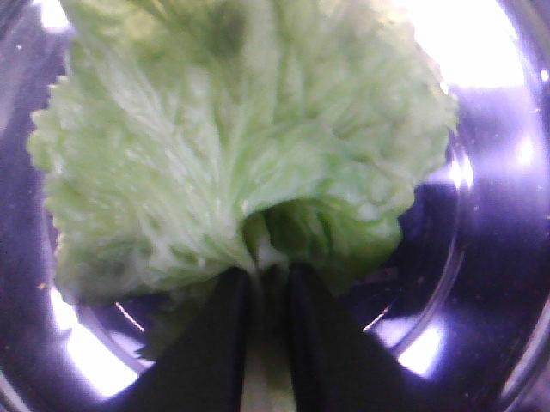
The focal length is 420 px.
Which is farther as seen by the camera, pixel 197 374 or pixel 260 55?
pixel 260 55

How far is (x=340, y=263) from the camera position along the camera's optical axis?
0.117m

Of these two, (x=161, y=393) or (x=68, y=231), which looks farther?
(x=68, y=231)

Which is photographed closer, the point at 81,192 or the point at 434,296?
the point at 81,192

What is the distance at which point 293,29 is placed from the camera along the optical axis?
10.0cm

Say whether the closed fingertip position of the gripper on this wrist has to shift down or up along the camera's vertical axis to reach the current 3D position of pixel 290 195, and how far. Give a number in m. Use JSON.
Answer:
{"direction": "up", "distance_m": 0.029}

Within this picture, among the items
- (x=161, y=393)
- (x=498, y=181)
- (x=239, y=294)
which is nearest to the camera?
(x=161, y=393)

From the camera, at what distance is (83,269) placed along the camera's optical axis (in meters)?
0.119

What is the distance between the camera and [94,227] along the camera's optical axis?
11.5cm

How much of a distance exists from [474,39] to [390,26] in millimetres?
33

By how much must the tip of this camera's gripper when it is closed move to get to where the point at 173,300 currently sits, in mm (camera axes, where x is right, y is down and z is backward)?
(-27, 2, -3)

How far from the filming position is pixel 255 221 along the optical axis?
0.110m

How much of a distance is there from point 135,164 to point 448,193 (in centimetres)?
9.3

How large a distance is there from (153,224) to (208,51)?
0.046m

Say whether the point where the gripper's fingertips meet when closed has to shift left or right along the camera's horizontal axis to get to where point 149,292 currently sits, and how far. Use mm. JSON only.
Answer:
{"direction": "left", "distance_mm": 33}

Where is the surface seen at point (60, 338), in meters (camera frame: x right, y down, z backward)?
(-0.068, 0.050, -0.143)

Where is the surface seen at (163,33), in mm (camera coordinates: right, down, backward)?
(-24, -36, -101)

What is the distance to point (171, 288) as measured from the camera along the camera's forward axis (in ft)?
0.394

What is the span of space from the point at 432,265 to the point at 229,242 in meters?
0.068

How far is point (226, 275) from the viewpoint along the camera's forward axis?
10.9 centimetres

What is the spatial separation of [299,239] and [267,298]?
0.059 feet

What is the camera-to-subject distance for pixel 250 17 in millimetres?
100

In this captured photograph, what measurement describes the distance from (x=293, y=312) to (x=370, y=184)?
0.037 m

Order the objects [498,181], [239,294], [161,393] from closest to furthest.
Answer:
[161,393] < [239,294] < [498,181]

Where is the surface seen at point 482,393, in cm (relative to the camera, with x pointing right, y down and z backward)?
(6.2, 5.9, -12.3)

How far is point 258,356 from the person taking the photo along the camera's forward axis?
0.110m

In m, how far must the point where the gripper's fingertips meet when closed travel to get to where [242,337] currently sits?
0.024
